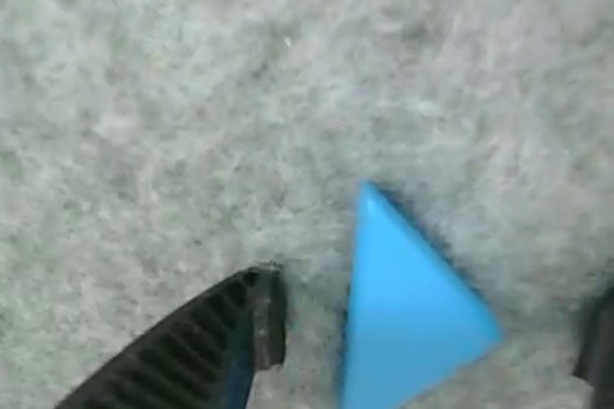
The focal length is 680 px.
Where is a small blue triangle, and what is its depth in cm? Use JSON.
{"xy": [421, 324], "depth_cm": 11.0}
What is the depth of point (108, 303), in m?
0.119
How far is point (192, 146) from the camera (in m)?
0.105
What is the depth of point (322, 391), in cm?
12.7
